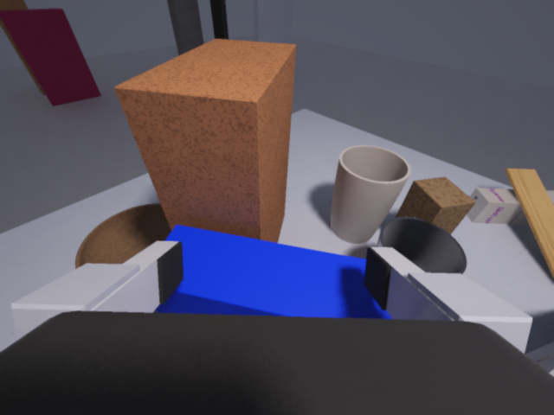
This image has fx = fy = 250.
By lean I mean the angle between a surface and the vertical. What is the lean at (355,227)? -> 6 deg
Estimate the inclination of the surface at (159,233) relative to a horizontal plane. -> 24 deg
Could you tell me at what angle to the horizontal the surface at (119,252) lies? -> 25 deg
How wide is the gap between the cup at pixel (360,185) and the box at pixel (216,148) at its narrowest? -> 64 mm
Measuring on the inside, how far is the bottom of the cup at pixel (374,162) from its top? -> 115 mm
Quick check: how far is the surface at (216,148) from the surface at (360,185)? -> 185 mm
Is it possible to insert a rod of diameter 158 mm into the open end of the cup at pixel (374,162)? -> no
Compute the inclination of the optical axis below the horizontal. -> 43 deg
